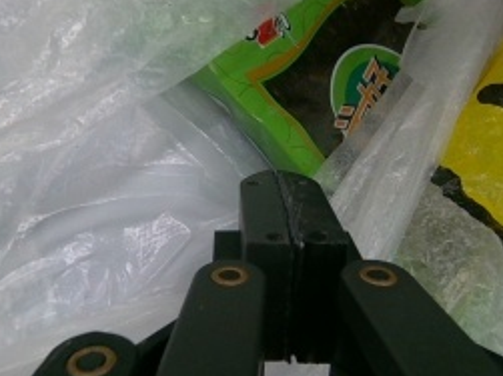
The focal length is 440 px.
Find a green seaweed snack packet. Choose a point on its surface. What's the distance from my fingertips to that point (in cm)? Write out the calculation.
Where the fingertips would meet: at (271, 209), depth ≈ 11.2 cm
Green seaweed snack packet: at (301, 77), depth ≈ 13.7 cm
Forward = object depth - fingertip depth = 13.7 - 11.2 = 2.5 cm
Right of the fingertips ≈ 1.2 cm
Down from the fingertips ≈ -4.2 cm
Distance = √(forward² + right² + down²) = √(2.5² + 1.2² + (-4.2)²) = 5.0 cm
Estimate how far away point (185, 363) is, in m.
0.055
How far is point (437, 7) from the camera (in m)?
0.171
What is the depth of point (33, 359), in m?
0.103
